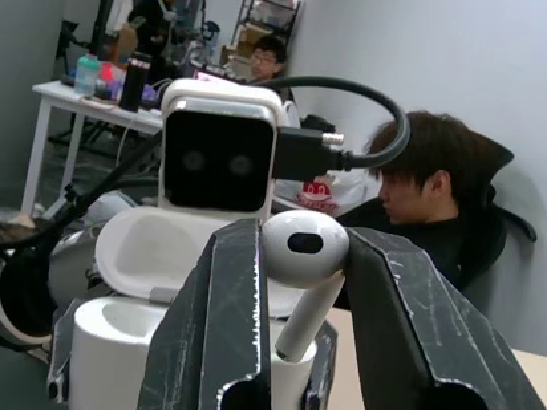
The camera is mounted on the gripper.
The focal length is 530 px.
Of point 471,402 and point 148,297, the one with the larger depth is point 148,297.
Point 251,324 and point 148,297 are 10 cm apart.
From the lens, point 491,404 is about 6 cm away.
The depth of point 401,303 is 7 cm.
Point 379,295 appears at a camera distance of 8 cm.
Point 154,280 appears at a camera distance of 17 cm.
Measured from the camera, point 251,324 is 6 cm away.
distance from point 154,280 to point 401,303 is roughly 11 cm
